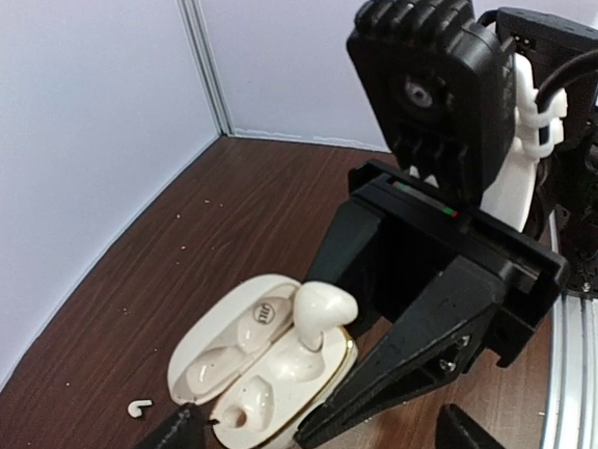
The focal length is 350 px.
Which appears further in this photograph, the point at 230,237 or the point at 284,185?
the point at 284,185

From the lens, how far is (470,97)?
0.071 metres

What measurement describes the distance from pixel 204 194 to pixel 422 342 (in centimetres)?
58.9

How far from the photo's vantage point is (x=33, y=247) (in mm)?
462

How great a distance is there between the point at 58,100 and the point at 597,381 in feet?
2.785

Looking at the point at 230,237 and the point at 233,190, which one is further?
the point at 233,190

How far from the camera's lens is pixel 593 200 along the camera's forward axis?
0.168 m

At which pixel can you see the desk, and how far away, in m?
(235, 223), 0.562 m

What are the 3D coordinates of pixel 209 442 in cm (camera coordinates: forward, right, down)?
(31.4, -9.9, 22.9)

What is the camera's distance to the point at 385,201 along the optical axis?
13.6cm

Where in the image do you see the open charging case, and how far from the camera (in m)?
(235, 371), 0.108 m

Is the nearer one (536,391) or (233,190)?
(536,391)

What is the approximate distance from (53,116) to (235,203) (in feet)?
1.165

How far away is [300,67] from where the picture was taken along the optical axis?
659 mm

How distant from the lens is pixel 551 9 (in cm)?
36.8

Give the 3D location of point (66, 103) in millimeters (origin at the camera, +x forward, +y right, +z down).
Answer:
(479, -390, -207)

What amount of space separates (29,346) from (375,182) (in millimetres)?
610

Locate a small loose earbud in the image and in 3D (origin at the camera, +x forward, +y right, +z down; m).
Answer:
(136, 407), at (0.347, -0.197, 0.214)

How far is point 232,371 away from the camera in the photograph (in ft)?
0.354

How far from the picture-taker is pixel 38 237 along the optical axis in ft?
1.541
